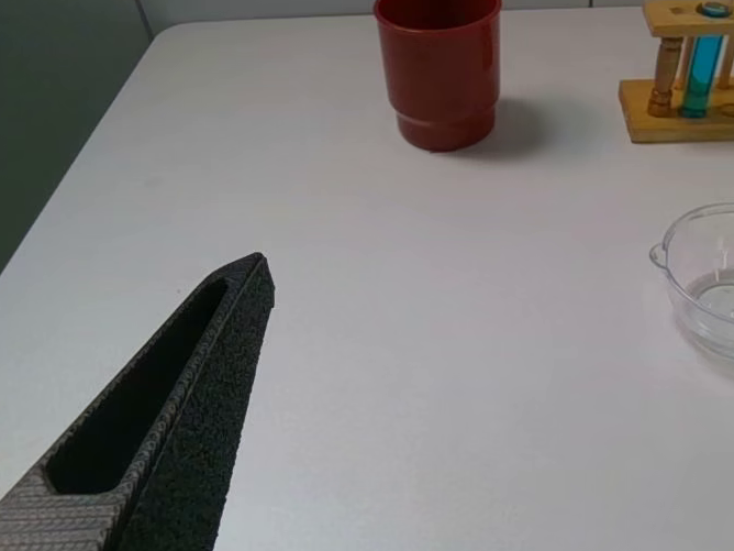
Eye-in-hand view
The spot at pixel [110, 500] lies at roughly 79 mm from the camera.
Seen from the camera, of the spot at pixel [540, 379] and the spot at pixel [133, 331] the further one is the spot at pixel [133, 331].
From the spot at pixel [630, 360] to the spot at pixel [496, 482] it is 96 mm.
The spot at pixel [655, 50] and the spot at pixel [110, 500] are 572 mm apart.
The z-distance from the camera to the spot at pixel [630, 360] is 339 mm.
Of the spot at pixel [623, 359] and the spot at pixel [655, 50], the one with the larger depth is the spot at pixel [655, 50].
The distance from the camera to the spot at pixel [496, 482] is 306 mm.
